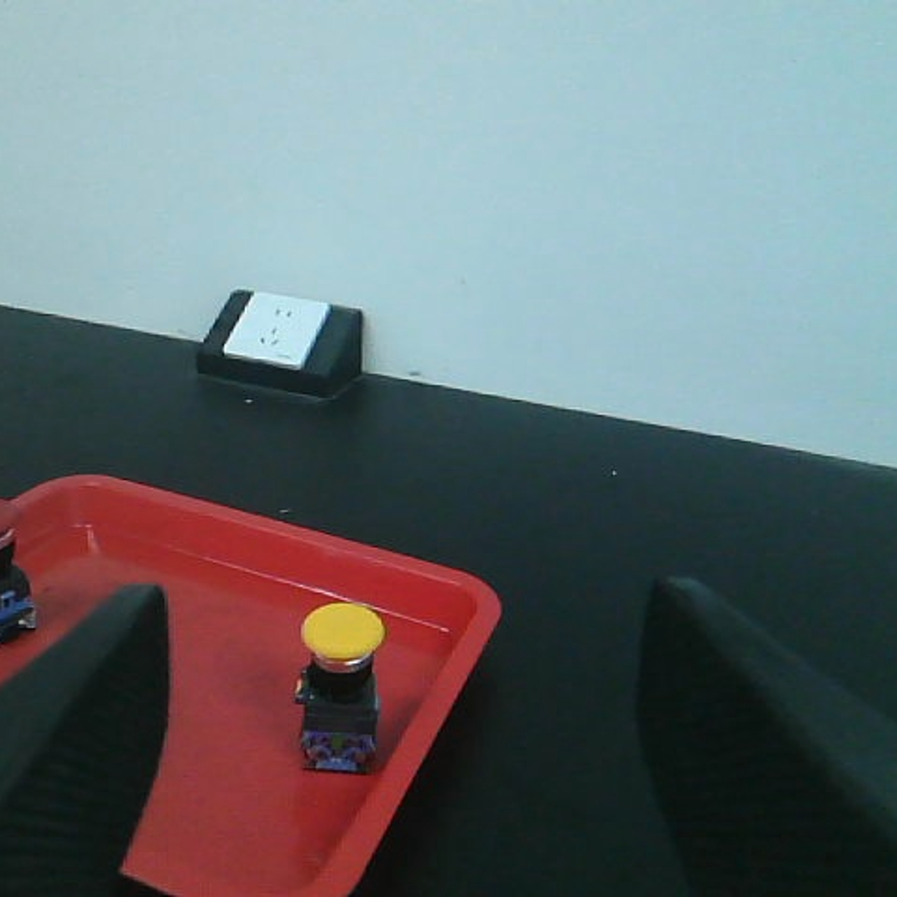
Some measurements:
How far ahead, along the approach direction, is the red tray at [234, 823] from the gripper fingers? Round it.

22 cm

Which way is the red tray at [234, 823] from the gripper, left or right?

left

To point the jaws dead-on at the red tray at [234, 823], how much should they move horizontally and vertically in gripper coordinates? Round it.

left by 7 cm / down by 25 cm

